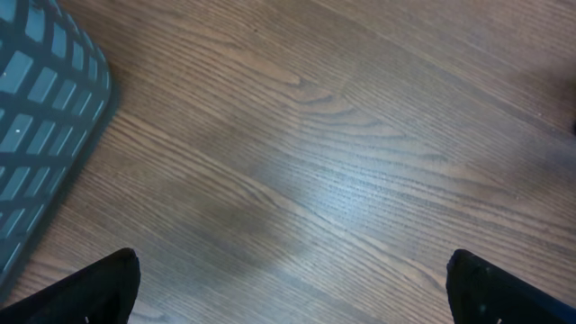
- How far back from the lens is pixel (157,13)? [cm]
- Measured from the camera, pixel (157,13) is 31.6 centimetres away.
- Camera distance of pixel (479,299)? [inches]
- The estimated depth of pixel (479,299) from the camera is 3.0 inches.
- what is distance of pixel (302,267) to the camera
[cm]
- The range from the camera to pixel (302,267) is 30.1 centimetres.
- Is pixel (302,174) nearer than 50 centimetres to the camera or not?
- Yep.
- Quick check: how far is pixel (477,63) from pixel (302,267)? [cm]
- As the crow flies, pixel (477,63) to pixel (302,267) is 30.7 centimetres.
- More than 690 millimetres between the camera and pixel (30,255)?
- Nope.
